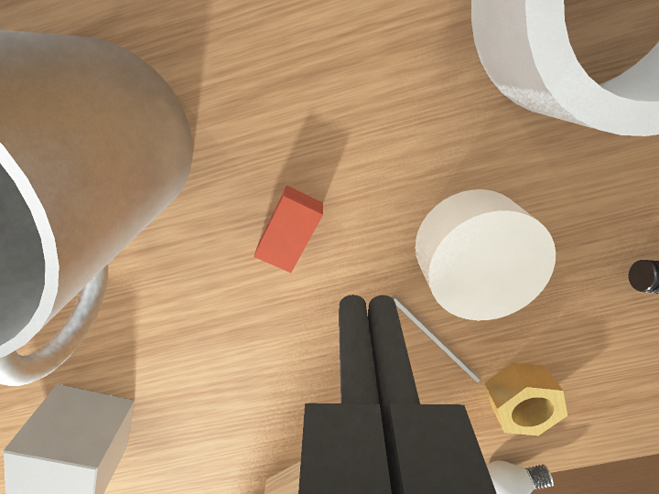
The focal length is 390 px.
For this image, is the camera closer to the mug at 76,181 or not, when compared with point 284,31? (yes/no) yes
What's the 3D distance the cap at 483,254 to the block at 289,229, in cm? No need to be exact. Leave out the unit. 9
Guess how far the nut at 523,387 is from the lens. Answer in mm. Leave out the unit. 226
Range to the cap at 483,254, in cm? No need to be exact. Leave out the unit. 18
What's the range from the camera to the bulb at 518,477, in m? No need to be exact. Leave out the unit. 0.26
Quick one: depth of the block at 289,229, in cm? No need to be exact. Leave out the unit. 18
